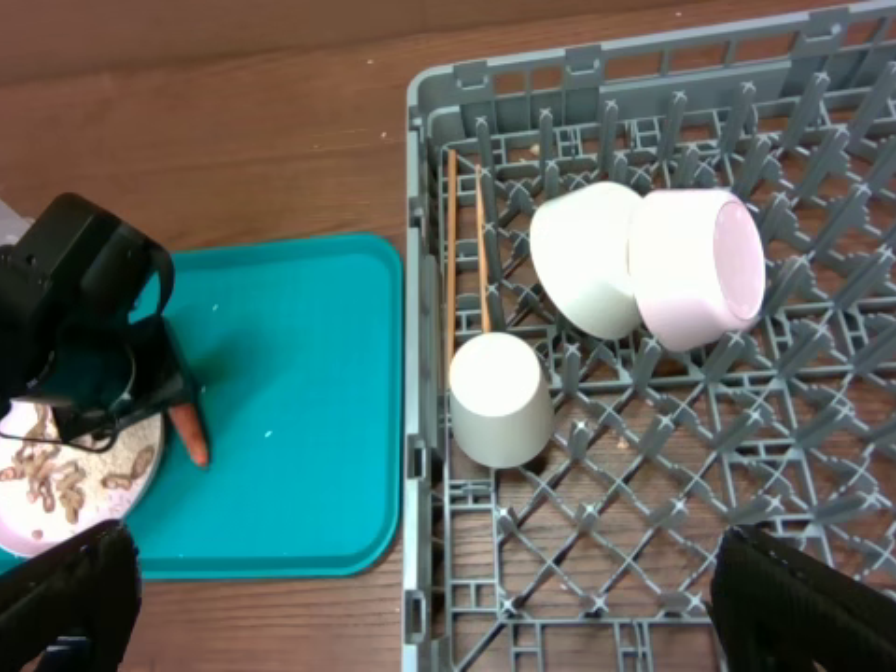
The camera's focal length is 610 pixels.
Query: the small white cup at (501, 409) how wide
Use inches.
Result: roughly 2.5 inches
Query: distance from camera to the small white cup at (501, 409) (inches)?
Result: roughly 14.4 inches
